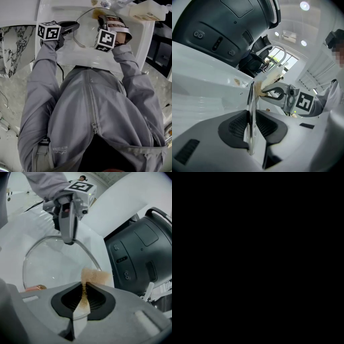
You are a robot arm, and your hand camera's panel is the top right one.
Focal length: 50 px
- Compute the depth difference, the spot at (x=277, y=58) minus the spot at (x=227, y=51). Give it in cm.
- 498.8 cm.
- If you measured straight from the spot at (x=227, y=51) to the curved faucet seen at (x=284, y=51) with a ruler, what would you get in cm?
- 37.7 cm.
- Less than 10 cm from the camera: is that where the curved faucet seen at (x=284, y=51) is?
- No.
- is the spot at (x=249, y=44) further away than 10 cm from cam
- Yes.
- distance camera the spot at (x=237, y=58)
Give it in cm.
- 36.4 cm.
